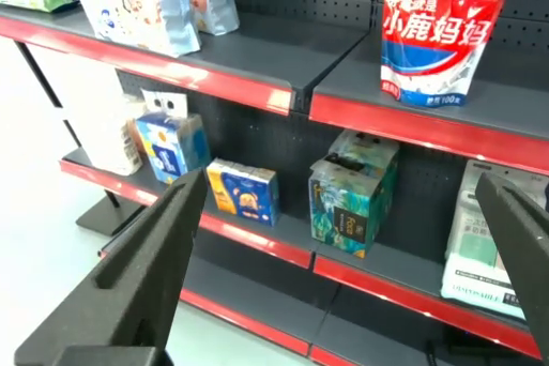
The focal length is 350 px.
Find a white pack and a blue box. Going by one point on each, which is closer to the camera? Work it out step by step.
White pack: at (484, 246), depth ≈ 69.7 cm
Blue box: at (168, 145), depth ≈ 83.1 cm
Depths: 69.7 < 83.1
Answer: white pack
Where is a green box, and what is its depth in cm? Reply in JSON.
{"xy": [349, 193], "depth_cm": 65.8}
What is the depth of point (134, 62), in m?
0.620
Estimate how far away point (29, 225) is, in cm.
148.1
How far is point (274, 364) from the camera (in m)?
1.044
